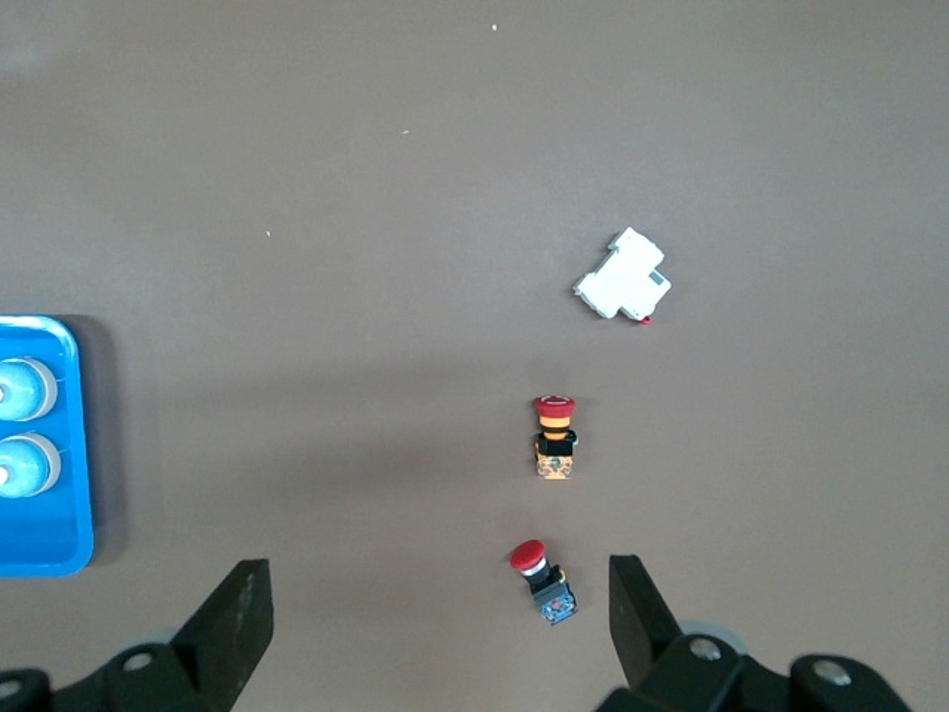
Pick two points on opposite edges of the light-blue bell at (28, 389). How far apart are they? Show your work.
True size ≈ 5.8 cm
Edge pixels: (28, 359), (28, 419)
Size in pixels = 419 - 359 = 60 px
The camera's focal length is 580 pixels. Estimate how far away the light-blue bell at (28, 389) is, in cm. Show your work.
Depth = focal length × true size / size in pixels = 580 × 5.8 / 60 = 56.1 cm
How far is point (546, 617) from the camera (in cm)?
57.6
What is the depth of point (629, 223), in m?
0.554
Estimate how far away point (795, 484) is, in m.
0.577
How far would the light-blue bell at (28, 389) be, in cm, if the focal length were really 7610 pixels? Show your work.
Depth = focal length × true size / size in pixels = 7610 × 5.8 / 60 = 735.6 cm
